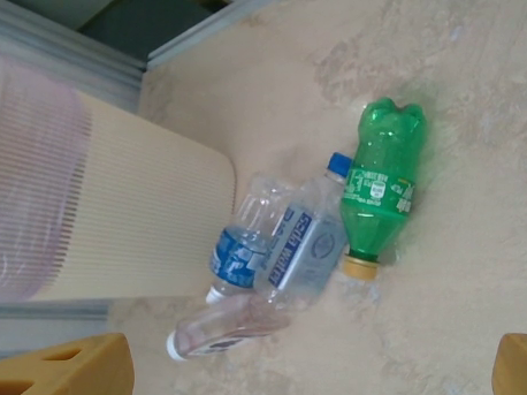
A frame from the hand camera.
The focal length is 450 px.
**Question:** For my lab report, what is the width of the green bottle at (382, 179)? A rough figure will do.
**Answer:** 6 cm, roughly.

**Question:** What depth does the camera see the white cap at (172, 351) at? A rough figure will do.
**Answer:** Maybe 54 cm.

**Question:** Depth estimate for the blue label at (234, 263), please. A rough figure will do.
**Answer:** About 48 cm.

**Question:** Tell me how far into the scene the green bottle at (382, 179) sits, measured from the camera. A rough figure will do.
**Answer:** About 38 cm from the camera.

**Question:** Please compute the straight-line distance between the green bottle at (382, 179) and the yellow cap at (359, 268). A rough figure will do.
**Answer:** I'd say 8 cm.

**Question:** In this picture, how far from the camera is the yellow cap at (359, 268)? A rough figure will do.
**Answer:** It's about 39 cm away.

